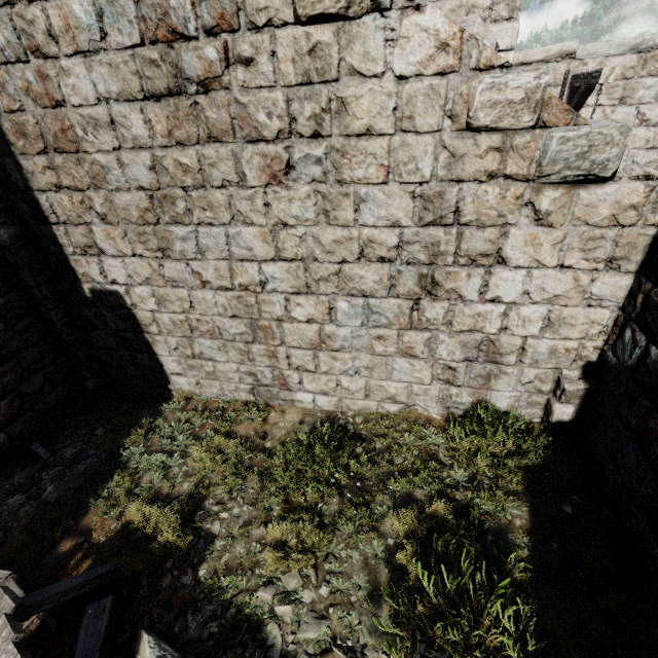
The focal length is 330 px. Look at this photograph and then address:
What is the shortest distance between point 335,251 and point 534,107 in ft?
7.92

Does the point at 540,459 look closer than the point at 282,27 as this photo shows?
No

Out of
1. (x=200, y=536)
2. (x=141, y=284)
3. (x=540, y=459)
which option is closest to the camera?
(x=200, y=536)

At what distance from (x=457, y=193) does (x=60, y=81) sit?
486 cm

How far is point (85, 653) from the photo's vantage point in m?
3.10

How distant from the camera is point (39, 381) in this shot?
19.4 feet

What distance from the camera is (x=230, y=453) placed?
16.8ft

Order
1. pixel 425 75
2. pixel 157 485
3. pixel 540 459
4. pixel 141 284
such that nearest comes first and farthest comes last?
pixel 425 75, pixel 540 459, pixel 157 485, pixel 141 284

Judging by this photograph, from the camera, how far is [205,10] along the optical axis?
10.7ft

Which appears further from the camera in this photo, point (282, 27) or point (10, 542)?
point (10, 542)

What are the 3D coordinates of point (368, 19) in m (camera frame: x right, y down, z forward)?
(0.36, -2.85, 3.03)

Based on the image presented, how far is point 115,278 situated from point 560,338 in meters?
6.58

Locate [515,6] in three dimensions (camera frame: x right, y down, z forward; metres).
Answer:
(3.33, -5.74, 5.86)

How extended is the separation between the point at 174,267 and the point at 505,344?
4.86 metres

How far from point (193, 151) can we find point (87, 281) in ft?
10.2

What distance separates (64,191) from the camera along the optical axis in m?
4.70

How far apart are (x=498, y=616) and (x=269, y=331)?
4171 mm

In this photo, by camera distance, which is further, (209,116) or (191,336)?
(191,336)

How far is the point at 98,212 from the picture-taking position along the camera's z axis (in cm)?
474

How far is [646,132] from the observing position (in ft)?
22.5

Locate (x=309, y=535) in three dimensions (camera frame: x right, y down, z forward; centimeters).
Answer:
(-23, 245, 392)

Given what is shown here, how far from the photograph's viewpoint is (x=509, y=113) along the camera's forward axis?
312 centimetres

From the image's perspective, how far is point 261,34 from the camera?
3.25m
